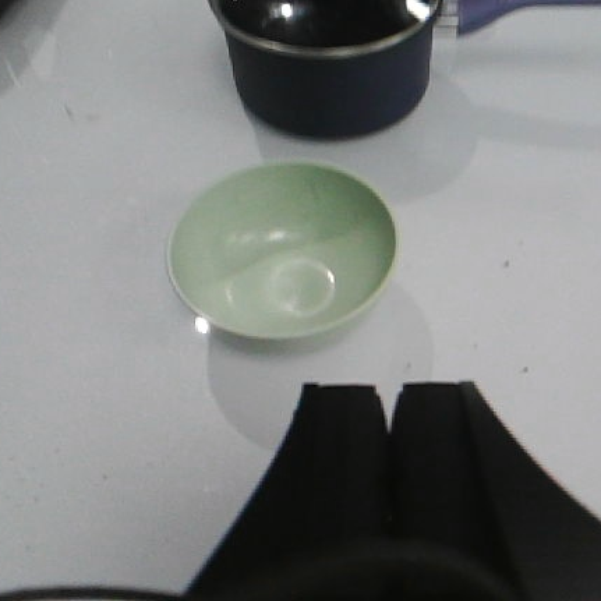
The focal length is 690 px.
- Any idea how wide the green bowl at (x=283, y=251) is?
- Around 136 mm across.
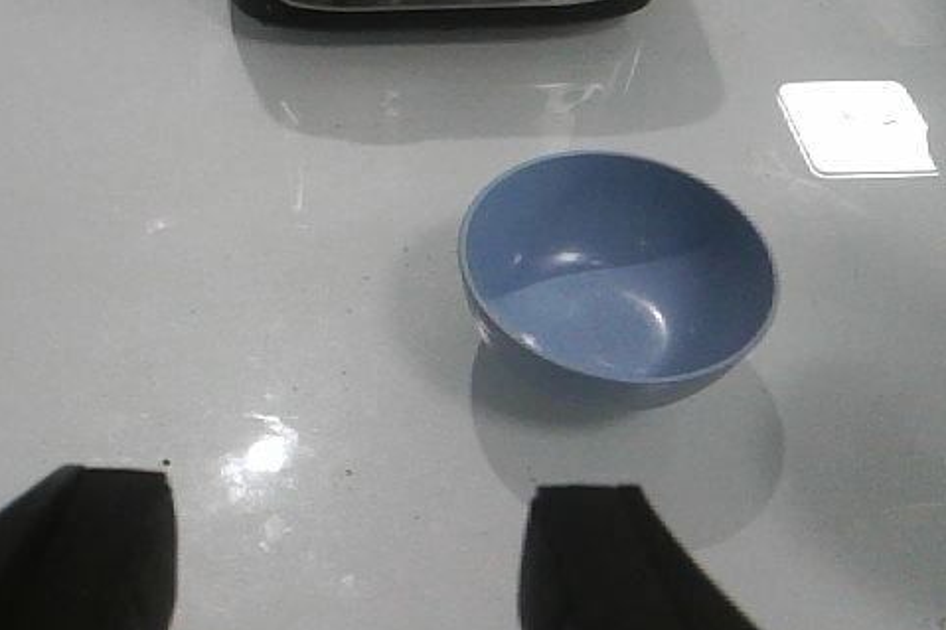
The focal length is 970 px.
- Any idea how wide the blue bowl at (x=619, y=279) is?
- Around 131 mm across.
